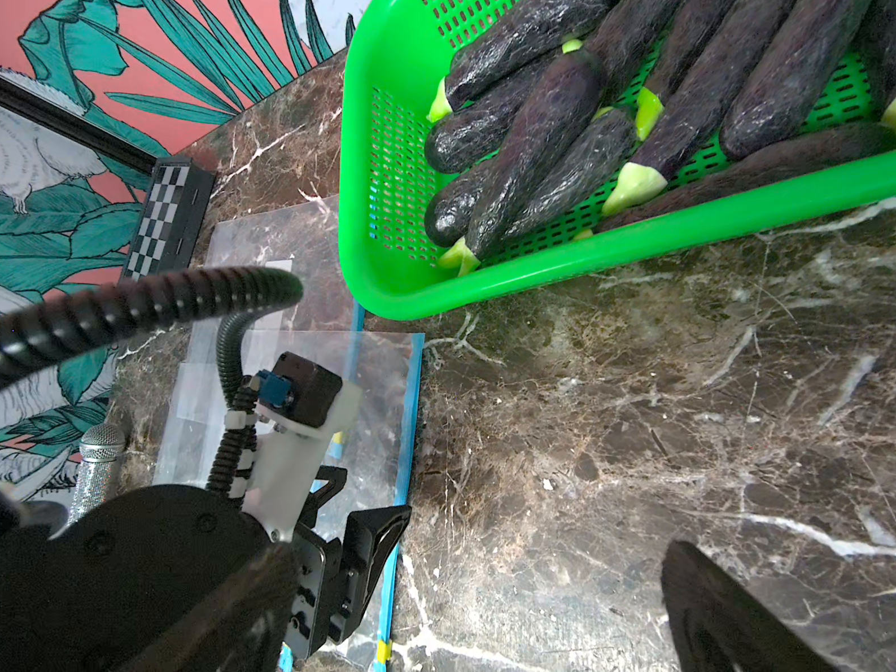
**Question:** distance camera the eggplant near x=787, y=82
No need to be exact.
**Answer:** around 20 cm

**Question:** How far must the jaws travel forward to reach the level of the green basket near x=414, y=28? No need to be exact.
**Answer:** around 32 cm

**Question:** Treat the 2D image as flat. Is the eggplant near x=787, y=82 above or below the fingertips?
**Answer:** above

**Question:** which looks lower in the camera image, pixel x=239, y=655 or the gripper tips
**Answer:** pixel x=239, y=655

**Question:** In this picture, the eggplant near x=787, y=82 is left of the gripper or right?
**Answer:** right

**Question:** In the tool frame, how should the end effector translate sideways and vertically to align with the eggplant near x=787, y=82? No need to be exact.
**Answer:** 17 cm right, 11 cm up

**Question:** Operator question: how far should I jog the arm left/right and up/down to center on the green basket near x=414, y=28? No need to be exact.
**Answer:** 5 cm left, 16 cm up

